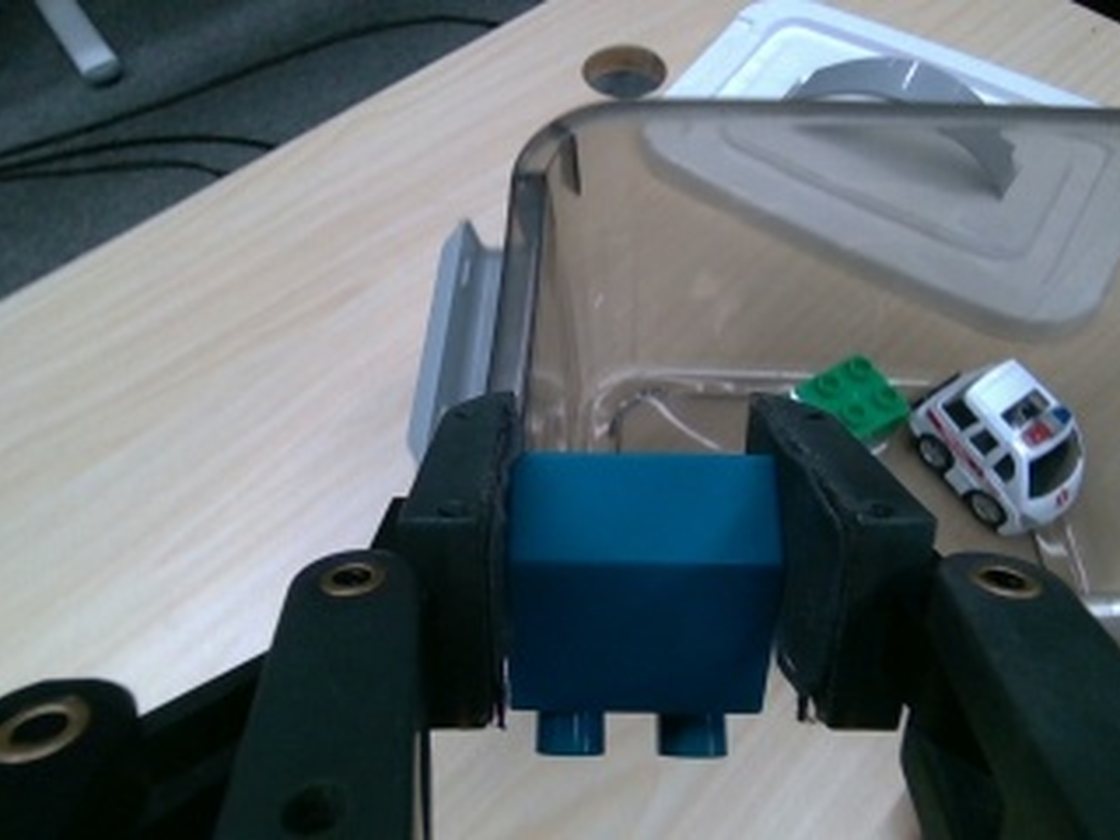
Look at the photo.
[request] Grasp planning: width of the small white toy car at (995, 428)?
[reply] Around 6.5 cm across.
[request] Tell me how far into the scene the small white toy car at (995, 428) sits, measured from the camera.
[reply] Approximately 27.7 cm.
